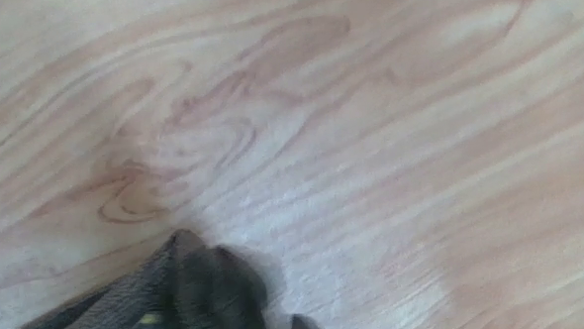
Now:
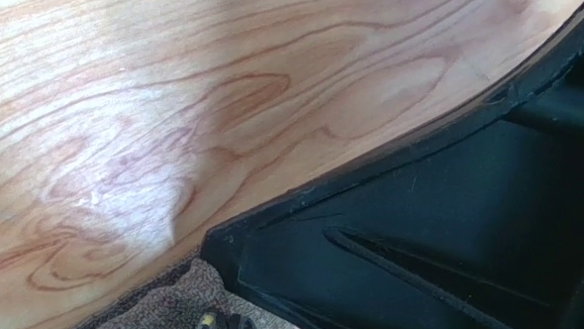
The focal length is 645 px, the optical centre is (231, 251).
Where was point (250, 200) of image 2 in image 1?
[312, 143]
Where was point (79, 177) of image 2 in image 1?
[146, 118]
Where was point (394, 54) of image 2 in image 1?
out of view
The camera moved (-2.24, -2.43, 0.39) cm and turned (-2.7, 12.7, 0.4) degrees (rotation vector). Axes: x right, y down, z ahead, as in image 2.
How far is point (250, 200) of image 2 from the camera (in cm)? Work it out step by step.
Match in image 1: (312, 143)
Lens distortion: small
With the camera's turn undone = (312, 143) rotated by (2.7, -12.7, -0.4) degrees = (168, 112)
Shift in y = 112 − 200 = -88 px
Pixels from centre = 112 − 251 = -139 px
Depth = (focal length × move down − pixels from centre × move ahead) / shift = (645 × (-2.43) − (-139) × 0.39) / (-88) = (-1567.35 − (-54.21)) / (-88) = -1513.14 / (-88) = 17.2 cm
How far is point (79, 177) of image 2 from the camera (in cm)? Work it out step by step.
Match in image 1: (146, 118)
Lens distortion: small
With the camera's turn undone = (146, 118) rotated by (2.7, -12.7, -0.4) degrees = (-9, 78)
Shift in y = 78 − 177 = -99 px
Pixels from centre = 78 − 251 = -173 px
Depth = (focal length × move down − pixels from centre × move ahead) / shift = (645 × (-2.43) − (-173) × 0.39) / (-99) = (-1567.35 − (-67.47)) / (-99) = -1499.88 / (-99) = 15.2 cm
